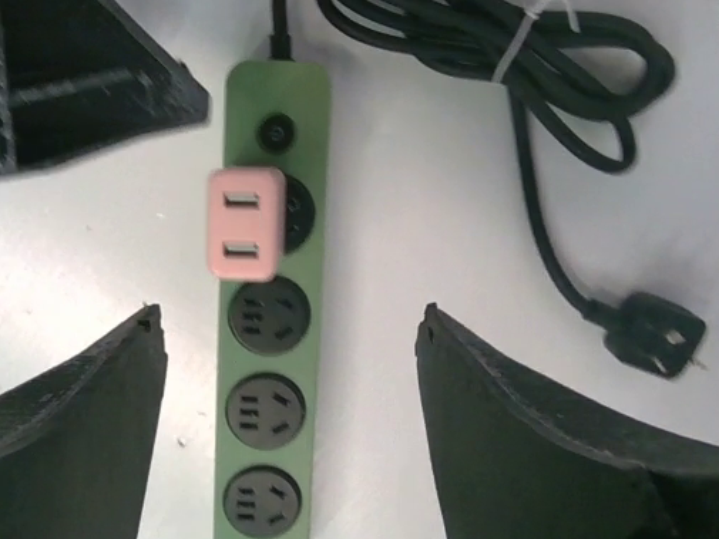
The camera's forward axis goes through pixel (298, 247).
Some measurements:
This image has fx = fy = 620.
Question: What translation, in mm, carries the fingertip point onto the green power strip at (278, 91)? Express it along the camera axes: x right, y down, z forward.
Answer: (-7, -83, 110)

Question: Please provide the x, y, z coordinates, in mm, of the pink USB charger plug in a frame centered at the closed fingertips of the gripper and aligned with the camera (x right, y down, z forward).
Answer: (-17, -38, 69)

